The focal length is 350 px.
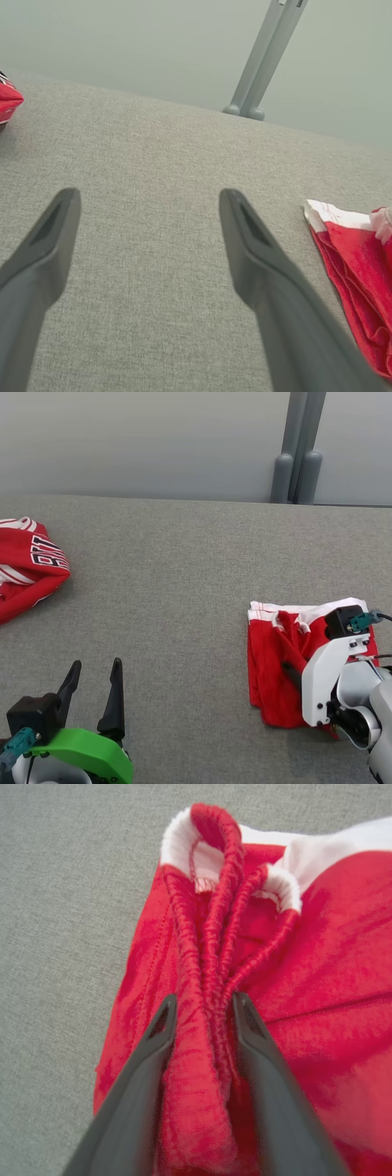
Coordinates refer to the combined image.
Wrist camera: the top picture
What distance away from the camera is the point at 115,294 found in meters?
0.204

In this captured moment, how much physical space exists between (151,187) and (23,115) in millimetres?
142

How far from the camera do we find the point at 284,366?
7.1 cm

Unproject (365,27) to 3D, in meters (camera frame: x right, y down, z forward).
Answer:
(0.326, -0.327, 0.710)

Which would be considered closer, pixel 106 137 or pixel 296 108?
pixel 106 137

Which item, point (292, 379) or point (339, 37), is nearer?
point (292, 379)

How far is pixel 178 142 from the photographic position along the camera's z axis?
0.345 m

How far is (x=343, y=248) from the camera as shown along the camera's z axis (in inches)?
10.74

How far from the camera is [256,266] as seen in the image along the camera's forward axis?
8.7 cm

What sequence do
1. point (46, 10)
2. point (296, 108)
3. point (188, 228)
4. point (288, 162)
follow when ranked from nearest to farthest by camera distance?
point (188, 228)
point (288, 162)
point (46, 10)
point (296, 108)

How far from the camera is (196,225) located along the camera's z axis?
266 mm

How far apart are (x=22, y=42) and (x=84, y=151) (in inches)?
17.90

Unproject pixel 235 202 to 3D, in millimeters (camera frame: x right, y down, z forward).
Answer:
(11, 2, 105)

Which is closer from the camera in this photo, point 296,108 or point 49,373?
point 49,373

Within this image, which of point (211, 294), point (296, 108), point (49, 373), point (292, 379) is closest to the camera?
point (292, 379)

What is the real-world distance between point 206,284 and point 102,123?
7.51 inches

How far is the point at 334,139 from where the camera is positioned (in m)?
0.481

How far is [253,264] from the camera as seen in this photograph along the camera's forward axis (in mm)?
88

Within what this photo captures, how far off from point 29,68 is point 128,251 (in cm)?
56.4

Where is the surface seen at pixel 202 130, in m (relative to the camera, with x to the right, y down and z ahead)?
(0.007, -0.072, 0.382)

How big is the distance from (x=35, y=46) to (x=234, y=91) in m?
0.410

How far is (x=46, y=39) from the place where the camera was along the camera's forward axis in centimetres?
60.2

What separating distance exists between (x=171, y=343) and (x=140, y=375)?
0.025 m
